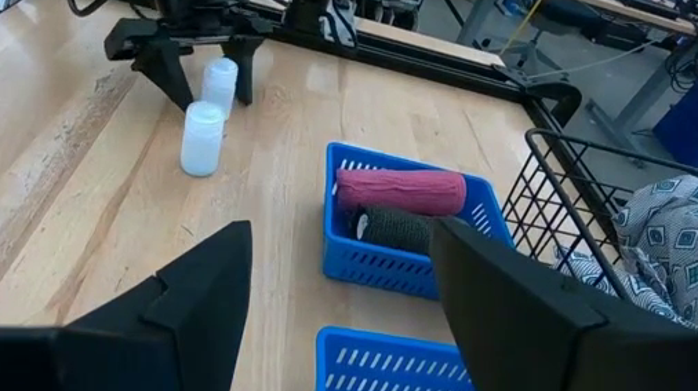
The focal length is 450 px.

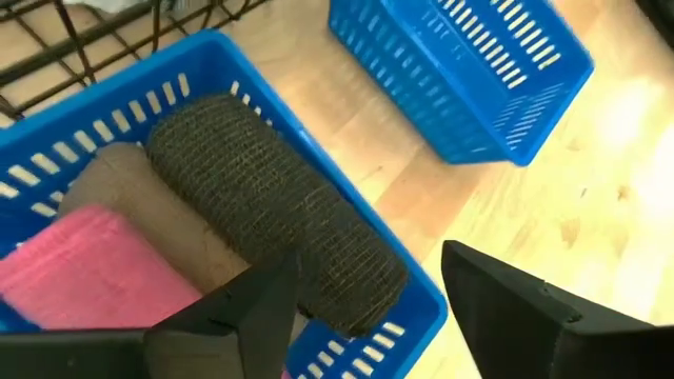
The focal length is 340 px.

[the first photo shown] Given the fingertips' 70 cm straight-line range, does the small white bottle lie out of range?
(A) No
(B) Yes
(A) No
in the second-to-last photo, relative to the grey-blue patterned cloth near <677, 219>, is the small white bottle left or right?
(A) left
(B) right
(A) left
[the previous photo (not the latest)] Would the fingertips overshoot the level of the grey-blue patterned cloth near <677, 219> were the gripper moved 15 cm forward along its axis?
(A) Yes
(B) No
(B) No
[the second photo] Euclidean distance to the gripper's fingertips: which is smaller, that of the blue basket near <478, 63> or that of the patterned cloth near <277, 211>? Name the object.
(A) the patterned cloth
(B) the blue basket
(A) the patterned cloth
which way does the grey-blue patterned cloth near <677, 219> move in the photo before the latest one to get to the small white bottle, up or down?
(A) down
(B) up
(B) up
